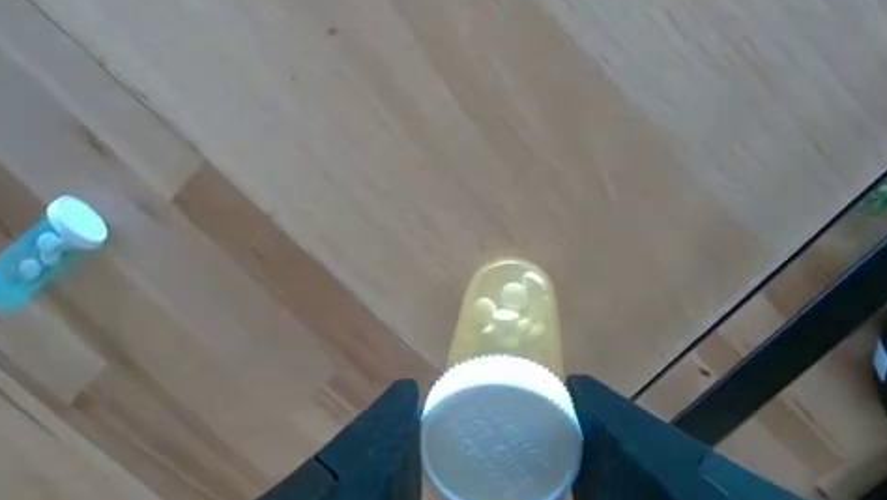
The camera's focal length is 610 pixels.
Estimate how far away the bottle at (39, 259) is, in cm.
28.2
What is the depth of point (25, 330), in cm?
30.7
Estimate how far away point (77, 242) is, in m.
0.28
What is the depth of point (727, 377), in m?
0.13
